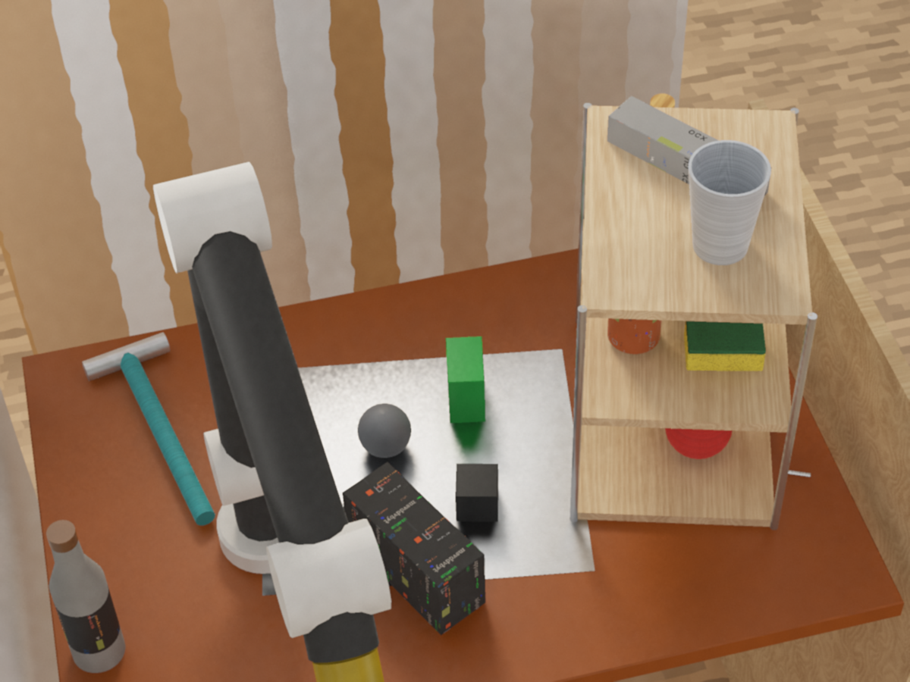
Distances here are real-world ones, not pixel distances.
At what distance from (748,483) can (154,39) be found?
3.032 ft

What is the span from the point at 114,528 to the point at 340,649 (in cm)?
61.9

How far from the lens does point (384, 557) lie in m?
2.075

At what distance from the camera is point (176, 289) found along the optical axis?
262.7 centimetres

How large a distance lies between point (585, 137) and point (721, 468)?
43.3 cm

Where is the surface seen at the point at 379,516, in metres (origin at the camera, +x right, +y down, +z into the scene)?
(-0.085, 0.199, 2.053)

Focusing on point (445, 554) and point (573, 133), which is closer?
point (445, 554)

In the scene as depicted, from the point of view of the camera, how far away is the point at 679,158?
1.985 meters

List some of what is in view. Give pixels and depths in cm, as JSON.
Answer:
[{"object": "bottle", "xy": [83, 602], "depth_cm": 193.8}, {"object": "cup", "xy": [721, 213], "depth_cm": 185.0}]

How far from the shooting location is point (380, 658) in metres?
2.044

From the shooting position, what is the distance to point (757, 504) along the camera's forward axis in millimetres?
2154

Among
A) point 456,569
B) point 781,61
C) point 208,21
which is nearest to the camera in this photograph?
point 456,569

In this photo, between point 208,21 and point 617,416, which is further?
point 208,21

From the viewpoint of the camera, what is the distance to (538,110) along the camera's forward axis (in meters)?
2.541

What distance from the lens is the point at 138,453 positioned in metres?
2.246

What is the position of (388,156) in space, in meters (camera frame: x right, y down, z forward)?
(-0.093, -0.258, 2.537)

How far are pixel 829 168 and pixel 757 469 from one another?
1.790 meters

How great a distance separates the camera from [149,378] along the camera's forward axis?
7.633 ft
